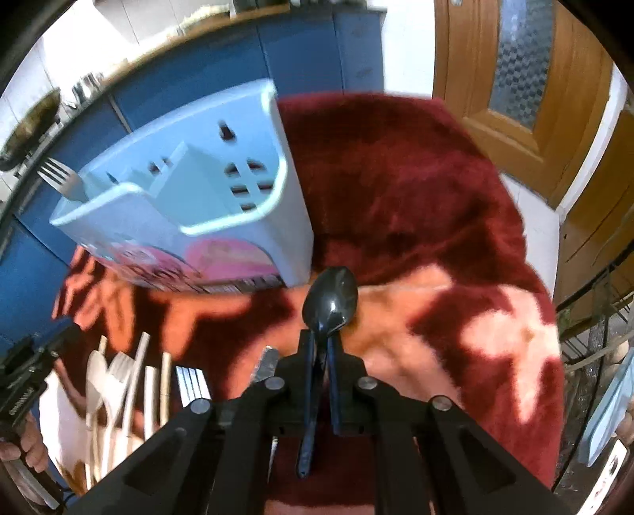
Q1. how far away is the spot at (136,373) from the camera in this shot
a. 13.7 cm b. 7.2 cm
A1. a

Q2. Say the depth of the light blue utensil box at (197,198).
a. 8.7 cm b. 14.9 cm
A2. b

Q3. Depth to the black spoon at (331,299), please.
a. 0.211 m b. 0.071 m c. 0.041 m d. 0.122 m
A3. d

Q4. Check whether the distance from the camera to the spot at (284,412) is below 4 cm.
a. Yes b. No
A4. b

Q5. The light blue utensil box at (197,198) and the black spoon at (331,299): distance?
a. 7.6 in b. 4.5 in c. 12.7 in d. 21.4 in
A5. b

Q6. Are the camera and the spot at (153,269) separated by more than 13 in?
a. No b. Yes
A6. a

